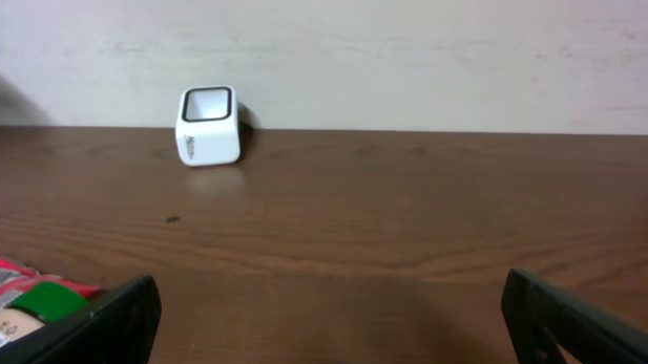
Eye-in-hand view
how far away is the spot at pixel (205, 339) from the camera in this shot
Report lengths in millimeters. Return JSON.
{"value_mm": 267}
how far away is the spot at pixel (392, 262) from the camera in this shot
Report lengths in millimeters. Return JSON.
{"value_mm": 333}
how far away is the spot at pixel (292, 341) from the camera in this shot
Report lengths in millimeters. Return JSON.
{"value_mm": 264}
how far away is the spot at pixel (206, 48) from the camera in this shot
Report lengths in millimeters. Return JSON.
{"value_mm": 562}
